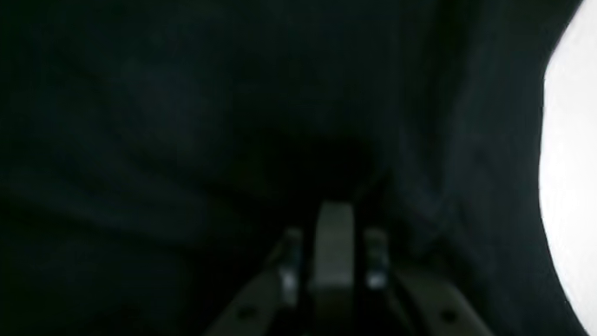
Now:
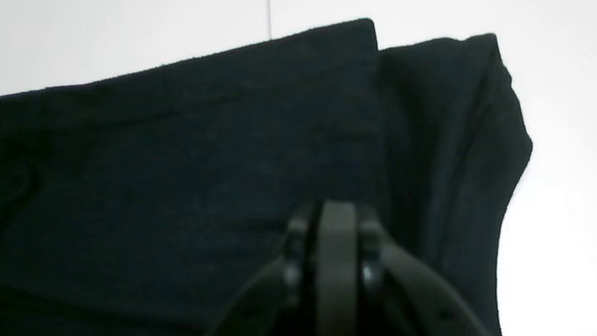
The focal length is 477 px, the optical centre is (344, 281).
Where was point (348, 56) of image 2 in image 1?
out of view
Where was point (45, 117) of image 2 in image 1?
out of view
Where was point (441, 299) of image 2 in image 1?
on the gripper
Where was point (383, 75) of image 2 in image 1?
out of view
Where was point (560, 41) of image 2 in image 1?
out of view
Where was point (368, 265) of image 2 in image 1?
on the gripper
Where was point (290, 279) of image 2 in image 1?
on the gripper
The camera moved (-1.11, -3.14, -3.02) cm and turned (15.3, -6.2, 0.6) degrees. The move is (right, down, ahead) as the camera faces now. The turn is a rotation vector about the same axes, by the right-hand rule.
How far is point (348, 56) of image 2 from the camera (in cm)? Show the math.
Match in image 1: out of view, so can't triangulate
Depth: about 19.2 cm
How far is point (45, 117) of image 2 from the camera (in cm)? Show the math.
Match in image 1: out of view, so can't triangulate
Depth: about 20.9 cm
